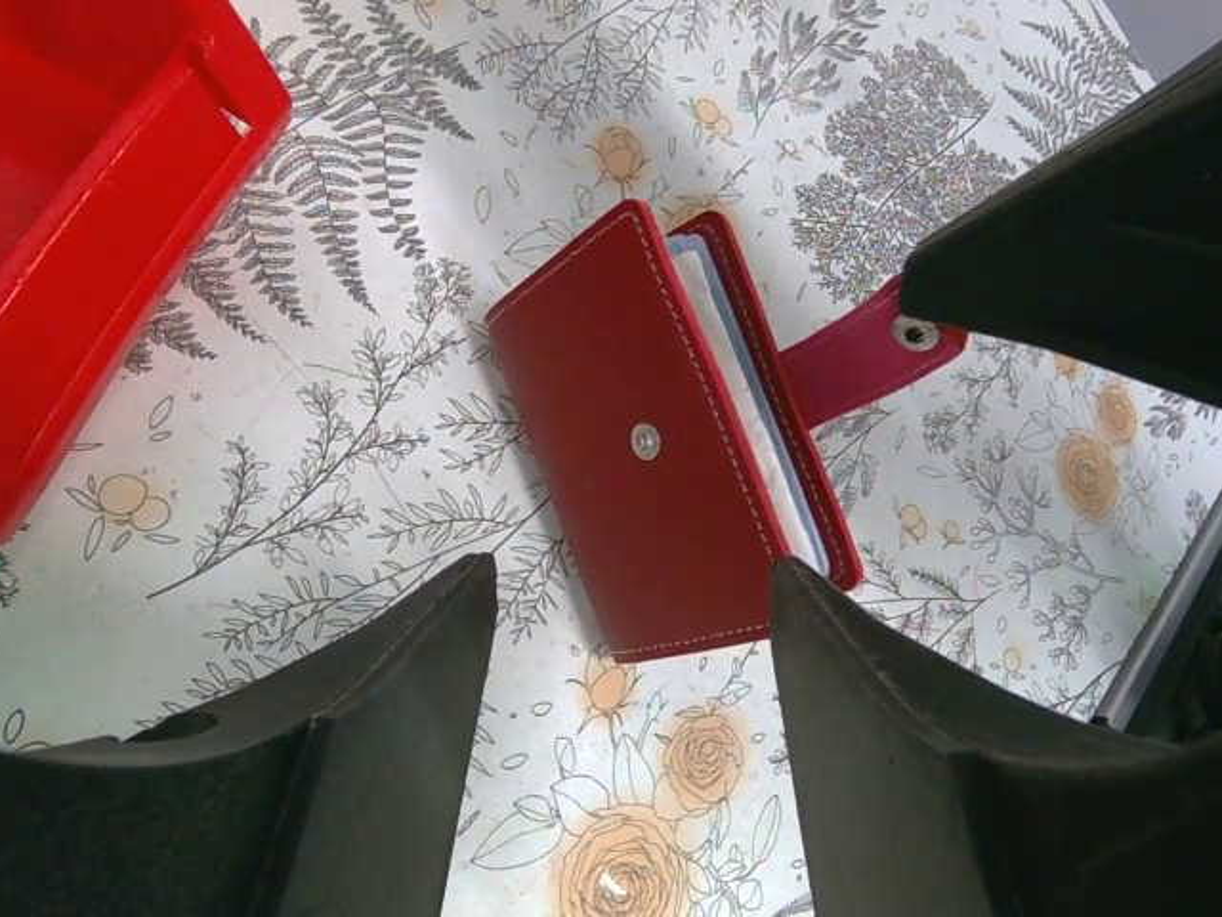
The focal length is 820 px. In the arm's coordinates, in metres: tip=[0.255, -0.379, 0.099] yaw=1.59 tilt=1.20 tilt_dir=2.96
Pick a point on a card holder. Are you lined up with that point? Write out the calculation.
Card holder: at (661, 482)
Going straight down, the gripper lands at: (490, 614)
Offset right in the picture ≈ 0.026 m
Offset up in the picture ≈ 0.029 m
Picture right, in the arm's axes = (cos(yaw), sin(yaw)) = (cos(1.59), sin(1.59)) = (-0.019, 1.000)
Picture up, in the arm's axes = (-sin(yaw), cos(yaw)) = (-1.000, -0.019)
Move = offset right × picture right + offset up × picture up = 0.026 × (-0.019, 1.000) + 0.029 × (-1.000, -0.019) = (-0.029, 0.025) m
New position = tip + move = (0.255, -0.379) + (-0.029, 0.025) = (0.226, -0.354) m
Distance to move = √((-0.029)² + 0.025²) = 0.038 m
Lined up (within 0.02 m)? 0.038 ≥ 0.02, so no
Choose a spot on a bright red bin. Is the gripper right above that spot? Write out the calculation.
Bright red bin: at (60, 125)
Going straight down, the gripper lands at: (490, 614)
Offset right in the picture ≈ -0.117 m
Offset up in the picture ≈ 0.111 m
Picture right, in the arm's axes = (cos(yaw), sin(yaw)) = (cos(1.59), sin(1.59)) = (-0.019, 1.000)
Picture up, in the arm's axes = (-sin(yaw), cos(yaw)) = (-1.000, -0.019)
Move = offset right × picture right + offset up × picture up = -0.117 × (-0.019, 1.000) + 0.111 × (-1.000, -0.019) = (-0.109, -0.119) m
New position = tip + move = (0.255, -0.379) + (-0.109, -0.119) = (0.146, -0.498) m
Distance to move = √((-0.109)² + (-0.119)²) = 0.161 m
Lined up (within 0.02 m)? 0.161 ≥ 0.02, so no
